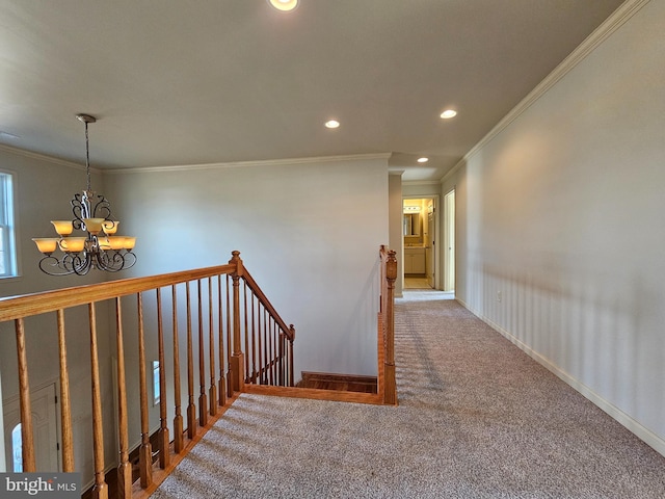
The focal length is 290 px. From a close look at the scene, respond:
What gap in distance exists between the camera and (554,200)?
222 centimetres

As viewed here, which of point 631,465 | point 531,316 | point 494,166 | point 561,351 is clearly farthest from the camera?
point 494,166

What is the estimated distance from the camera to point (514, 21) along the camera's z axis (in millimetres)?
1639

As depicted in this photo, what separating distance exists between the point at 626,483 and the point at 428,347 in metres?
1.60

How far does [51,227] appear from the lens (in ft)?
12.9

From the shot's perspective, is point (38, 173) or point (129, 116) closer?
point (129, 116)

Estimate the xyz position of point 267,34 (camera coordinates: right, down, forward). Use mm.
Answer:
(-387, -1280, 1725)

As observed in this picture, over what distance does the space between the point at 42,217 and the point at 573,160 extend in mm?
5834

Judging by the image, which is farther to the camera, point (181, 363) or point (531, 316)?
point (181, 363)

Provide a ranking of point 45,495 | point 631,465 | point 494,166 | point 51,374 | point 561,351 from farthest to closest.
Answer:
point 51,374, point 494,166, point 561,351, point 631,465, point 45,495

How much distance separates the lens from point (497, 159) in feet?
10.5

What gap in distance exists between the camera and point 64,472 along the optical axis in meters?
1.03

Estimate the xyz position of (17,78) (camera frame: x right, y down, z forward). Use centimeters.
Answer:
(-229, -124, 210)

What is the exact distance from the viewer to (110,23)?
1620mm

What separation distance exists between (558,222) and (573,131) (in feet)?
2.11

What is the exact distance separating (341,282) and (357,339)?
85 cm

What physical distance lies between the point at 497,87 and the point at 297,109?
168 cm

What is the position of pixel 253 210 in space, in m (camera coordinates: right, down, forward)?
(-1.22, -0.60, 4.43)

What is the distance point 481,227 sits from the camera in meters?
3.72

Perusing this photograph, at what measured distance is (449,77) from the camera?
216cm

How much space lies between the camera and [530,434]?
1619 mm

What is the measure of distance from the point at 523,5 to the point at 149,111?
2932mm

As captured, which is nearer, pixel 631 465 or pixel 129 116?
pixel 631 465
